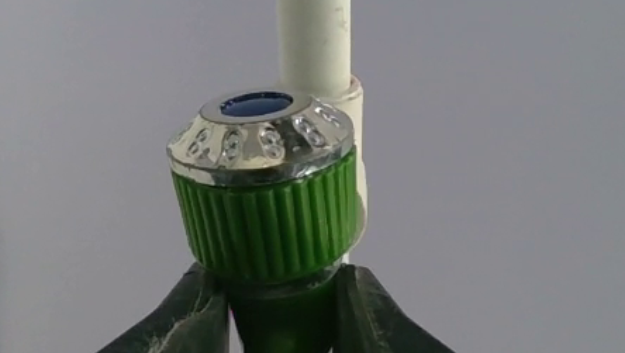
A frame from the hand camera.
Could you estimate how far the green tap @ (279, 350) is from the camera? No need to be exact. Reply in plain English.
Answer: The green tap @ (279, 350) lies at roughly 12 cm from the camera.
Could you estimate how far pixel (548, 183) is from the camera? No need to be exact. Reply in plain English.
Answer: Pixel (548, 183) lies at roughly 63 cm from the camera.
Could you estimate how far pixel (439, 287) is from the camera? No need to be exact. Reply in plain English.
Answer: Pixel (439, 287) lies at roughly 65 cm from the camera.
